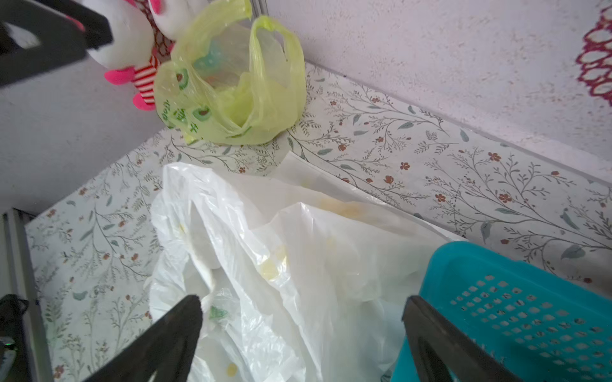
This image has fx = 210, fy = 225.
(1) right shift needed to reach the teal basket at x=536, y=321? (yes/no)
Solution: Yes
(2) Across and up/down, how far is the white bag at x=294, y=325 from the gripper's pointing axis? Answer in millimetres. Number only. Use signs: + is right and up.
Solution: -8, -90
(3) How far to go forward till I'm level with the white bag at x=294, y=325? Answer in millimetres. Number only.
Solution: 50
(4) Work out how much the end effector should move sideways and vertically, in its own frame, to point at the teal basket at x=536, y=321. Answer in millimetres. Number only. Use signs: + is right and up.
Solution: 222, -111
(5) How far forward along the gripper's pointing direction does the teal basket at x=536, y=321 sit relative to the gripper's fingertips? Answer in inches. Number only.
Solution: 2.7
